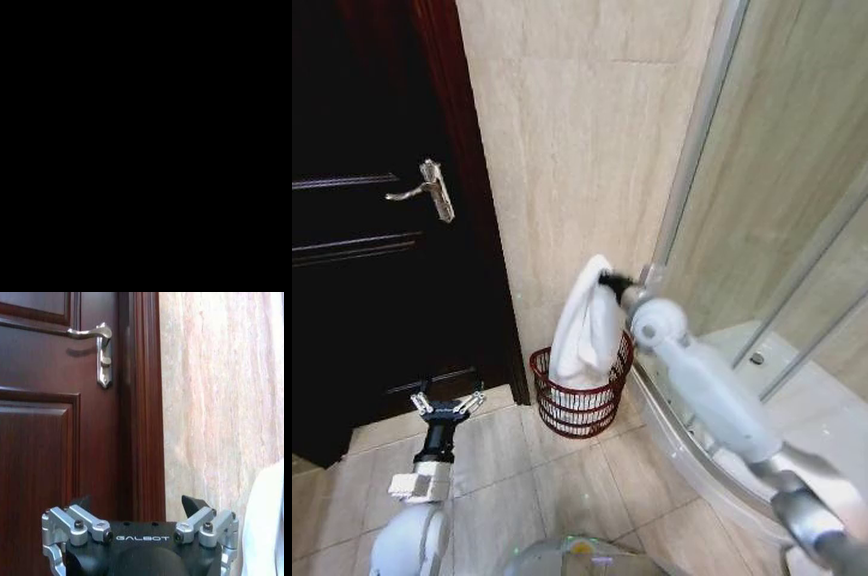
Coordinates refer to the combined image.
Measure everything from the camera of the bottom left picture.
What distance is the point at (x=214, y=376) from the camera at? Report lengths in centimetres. 58.5 centimeters
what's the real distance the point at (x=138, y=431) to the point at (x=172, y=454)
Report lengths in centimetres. 10.3 centimeters
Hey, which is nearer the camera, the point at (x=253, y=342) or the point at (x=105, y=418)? The point at (x=105, y=418)
